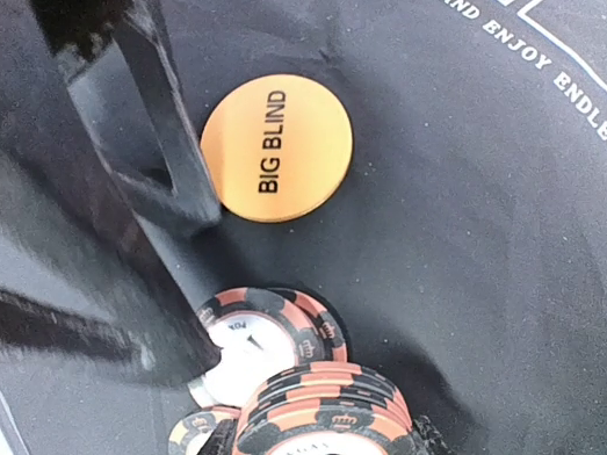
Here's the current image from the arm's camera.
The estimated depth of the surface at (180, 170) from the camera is 11 cm.
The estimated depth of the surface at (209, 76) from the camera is 13 cm.
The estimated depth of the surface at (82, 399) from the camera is 11 cm.
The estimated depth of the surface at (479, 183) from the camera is 11 cm.
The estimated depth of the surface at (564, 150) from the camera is 11 cm.
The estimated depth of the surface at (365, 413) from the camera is 7 cm.
